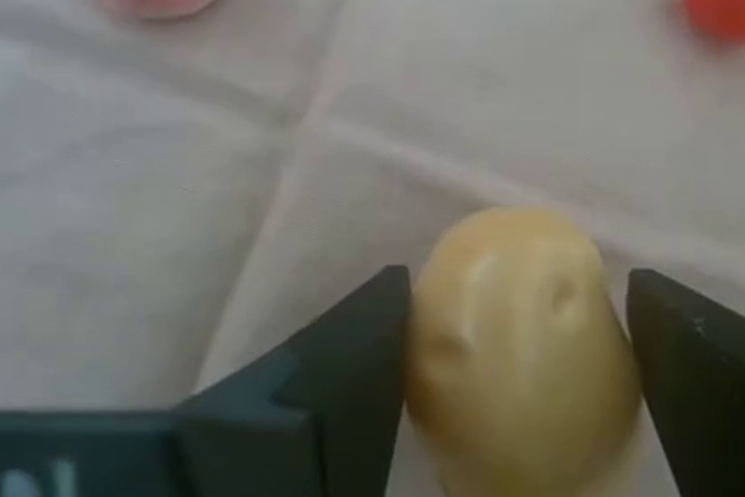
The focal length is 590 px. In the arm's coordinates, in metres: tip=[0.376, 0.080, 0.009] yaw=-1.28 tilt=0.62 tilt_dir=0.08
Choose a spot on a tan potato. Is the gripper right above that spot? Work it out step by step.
Tan potato: at (521, 363)
Going straight down, the gripper lands at: (517, 310)
Gap right in the picture ≈ -0.005 m
Gap up in the picture ≈ -0.009 m
Picture right, in the arm's axes = (cos(yaw), sin(yaw)) = (cos(-1.28), sin(-1.28)) = (0.287, -0.958)
Picture up, in the arm's axes = (-sin(yaw), cos(yaw)) = (0.958, 0.287)
Move = gap right × picture right + gap up × picture up = -0.005 × (0.287, -0.958) + (-0.009) × (0.958, 0.287) = (-0.010, 0.002) m
Goal = tip + move = (0.376, 0.080) + (-0.010, 0.002) = (0.366, 0.082) m
Distance to move = √((-0.010)² + 0.002²) = 0.010 m
Lined up (within 0.02 m)? 0.010 < 0.02, so yes
